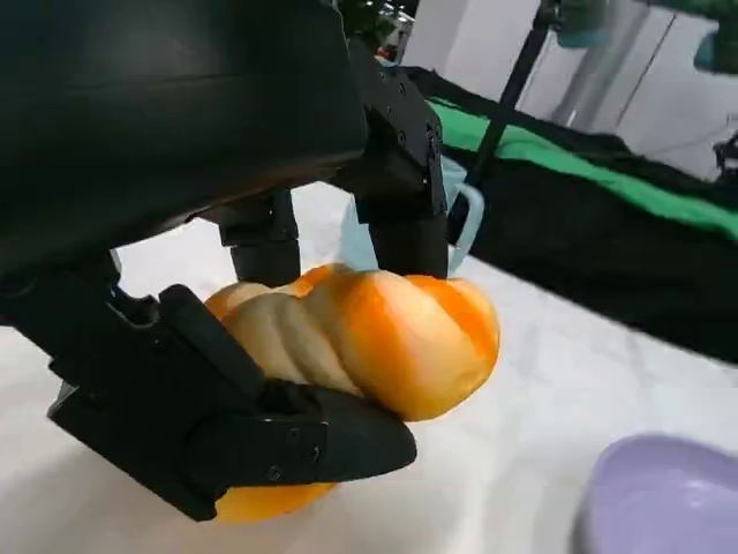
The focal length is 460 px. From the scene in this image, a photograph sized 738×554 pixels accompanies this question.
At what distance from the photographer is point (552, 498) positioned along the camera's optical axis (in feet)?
0.71

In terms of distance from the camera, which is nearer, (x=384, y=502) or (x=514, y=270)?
(x=384, y=502)

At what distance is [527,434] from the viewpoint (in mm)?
254

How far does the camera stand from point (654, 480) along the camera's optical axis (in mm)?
215

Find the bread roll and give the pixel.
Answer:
(381,336)

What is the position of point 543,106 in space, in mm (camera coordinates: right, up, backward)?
(657, 674, -1763)

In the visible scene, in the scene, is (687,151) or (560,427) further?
(687,151)

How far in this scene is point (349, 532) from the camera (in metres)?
0.17

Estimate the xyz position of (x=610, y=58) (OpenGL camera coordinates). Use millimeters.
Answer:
(863, 812, -1648)

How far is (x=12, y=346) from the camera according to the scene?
193 millimetres

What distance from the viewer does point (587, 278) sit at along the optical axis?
646 mm

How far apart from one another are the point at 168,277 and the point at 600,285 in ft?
1.88

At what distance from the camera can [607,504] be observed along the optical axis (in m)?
0.20

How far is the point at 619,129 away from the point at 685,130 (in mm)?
213

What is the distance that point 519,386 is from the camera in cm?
29.8

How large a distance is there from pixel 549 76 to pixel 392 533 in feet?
6.23

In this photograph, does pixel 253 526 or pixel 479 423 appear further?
pixel 479 423

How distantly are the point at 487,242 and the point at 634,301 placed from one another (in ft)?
0.72
